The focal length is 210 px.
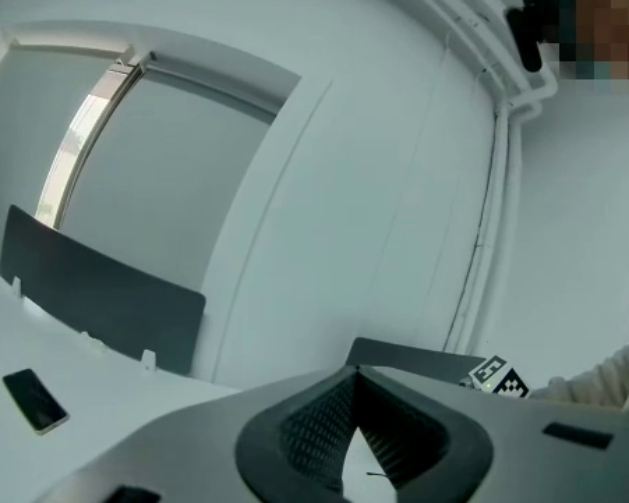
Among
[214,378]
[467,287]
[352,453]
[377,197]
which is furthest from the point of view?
[467,287]

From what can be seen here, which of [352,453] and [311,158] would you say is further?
[311,158]

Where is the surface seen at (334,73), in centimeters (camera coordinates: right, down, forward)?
(4.7, -72.4, 71.7)

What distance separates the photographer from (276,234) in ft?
2.16

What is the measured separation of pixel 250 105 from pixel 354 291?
0.86 m

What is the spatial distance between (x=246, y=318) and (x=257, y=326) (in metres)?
0.04

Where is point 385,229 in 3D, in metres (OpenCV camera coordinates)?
(0.270, -0.089, 0.773)

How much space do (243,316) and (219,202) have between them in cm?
41.6

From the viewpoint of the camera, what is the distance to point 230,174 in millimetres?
768

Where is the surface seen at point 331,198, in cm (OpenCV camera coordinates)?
(5.4, -18.2, 71.2)

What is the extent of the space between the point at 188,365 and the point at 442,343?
3.474 feet

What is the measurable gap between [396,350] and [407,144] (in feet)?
2.79

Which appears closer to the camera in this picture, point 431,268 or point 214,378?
point 214,378

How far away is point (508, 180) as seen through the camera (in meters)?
1.02

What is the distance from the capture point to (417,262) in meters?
0.82

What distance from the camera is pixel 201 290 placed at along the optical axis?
1.879 feet

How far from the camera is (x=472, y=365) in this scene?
0.72m

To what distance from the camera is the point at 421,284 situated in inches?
32.40

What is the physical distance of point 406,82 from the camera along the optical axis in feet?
2.71

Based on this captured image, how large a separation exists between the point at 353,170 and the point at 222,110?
0.58 meters

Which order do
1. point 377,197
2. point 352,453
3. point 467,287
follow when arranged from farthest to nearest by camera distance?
1. point 467,287
2. point 377,197
3. point 352,453

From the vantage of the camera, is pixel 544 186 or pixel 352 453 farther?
pixel 544 186

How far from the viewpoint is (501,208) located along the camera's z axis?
3.305 feet
